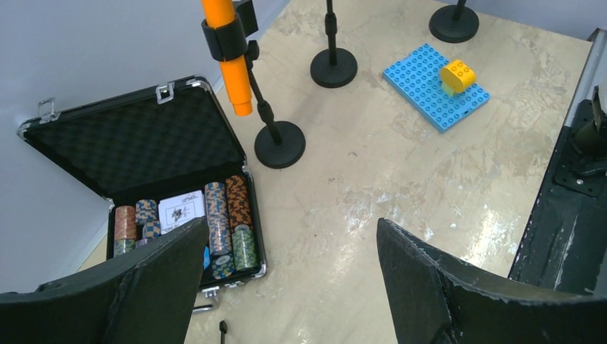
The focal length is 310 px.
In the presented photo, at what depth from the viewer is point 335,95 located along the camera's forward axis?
27.42 inches

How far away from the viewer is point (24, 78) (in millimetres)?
447

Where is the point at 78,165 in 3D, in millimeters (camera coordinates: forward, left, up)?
(546, 413, 16)

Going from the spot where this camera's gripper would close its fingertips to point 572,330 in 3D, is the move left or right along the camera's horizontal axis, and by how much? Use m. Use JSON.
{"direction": "right", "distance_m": 0.046}

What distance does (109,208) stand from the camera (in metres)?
0.614

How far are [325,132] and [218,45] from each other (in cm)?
34.5

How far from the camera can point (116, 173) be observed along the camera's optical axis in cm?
58.2

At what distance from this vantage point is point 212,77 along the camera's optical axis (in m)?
0.762

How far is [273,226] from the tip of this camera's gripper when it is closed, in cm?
45.9

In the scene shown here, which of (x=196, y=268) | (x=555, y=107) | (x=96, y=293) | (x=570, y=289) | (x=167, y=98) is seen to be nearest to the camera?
(x=96, y=293)

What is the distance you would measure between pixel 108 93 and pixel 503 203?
2.466 ft

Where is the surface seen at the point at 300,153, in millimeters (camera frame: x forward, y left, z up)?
(640, 17, 45)

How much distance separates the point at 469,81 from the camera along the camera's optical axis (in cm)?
58.5

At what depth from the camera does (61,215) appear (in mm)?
577

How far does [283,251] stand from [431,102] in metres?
0.427

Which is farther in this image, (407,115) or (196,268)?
(407,115)

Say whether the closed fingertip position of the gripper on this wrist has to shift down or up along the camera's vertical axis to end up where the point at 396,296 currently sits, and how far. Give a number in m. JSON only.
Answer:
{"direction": "down", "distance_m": 0.022}

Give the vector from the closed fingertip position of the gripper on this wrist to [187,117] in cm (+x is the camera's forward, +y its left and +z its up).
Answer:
(36.1, 19.2, 12.0)

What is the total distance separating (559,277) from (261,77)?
706 mm

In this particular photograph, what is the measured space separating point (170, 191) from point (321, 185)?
0.996 feet

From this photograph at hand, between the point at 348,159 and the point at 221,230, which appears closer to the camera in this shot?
the point at 221,230

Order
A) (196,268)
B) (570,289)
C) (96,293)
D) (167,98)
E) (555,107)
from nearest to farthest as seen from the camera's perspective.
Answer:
(96,293)
(196,268)
(167,98)
(570,289)
(555,107)

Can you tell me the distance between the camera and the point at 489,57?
2.242 feet

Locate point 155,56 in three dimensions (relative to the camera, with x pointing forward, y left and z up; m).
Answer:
(0.608, 0.304, 0.235)

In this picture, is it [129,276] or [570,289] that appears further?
[570,289]

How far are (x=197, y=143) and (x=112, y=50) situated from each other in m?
0.216

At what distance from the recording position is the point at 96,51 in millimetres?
513
